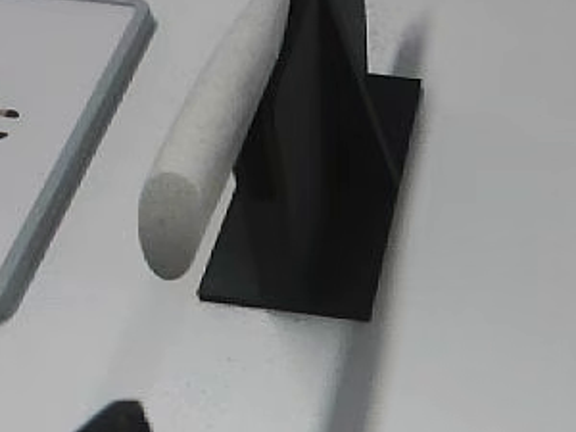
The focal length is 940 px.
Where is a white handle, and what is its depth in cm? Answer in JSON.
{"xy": [187, 181], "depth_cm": 27.1}
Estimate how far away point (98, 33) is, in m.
0.53
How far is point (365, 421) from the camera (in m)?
0.39
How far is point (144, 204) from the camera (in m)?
0.27
